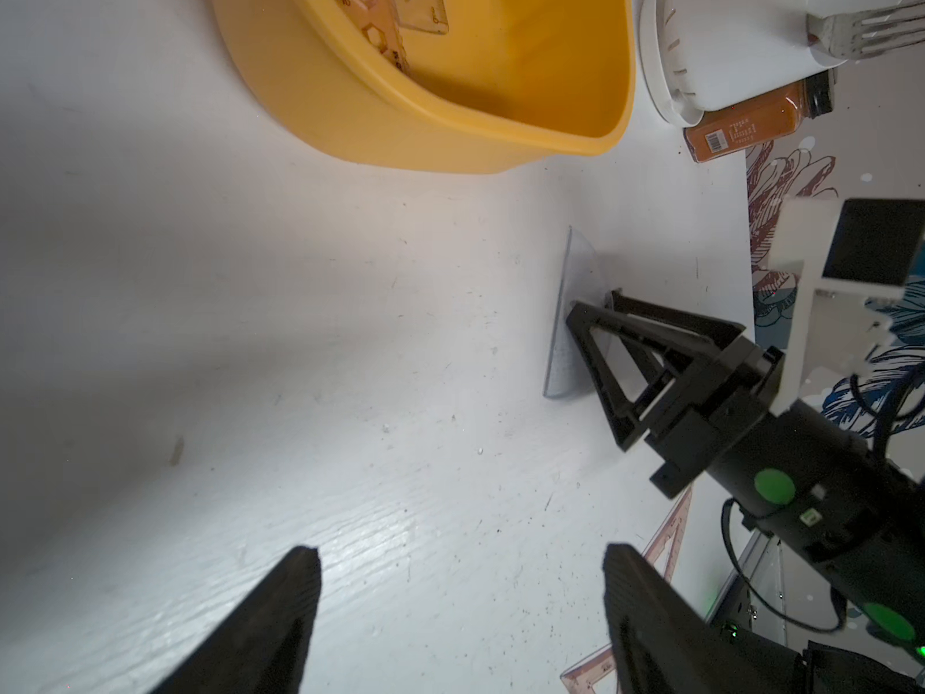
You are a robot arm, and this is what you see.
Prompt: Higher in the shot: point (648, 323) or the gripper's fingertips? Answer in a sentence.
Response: In the shot, point (648, 323) appears higher than the gripper's fingertips.

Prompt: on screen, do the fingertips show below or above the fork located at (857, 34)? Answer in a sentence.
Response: The fingertips appear below the fork located at (857, 34) in the photo.

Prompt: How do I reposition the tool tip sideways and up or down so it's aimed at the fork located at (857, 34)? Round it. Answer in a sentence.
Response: Move 25 centimetres to the right and 14 centimetres up to align with the fork located at (857, 34).

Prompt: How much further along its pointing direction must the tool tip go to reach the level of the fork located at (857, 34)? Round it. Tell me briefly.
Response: Estimated 24 centimetres.

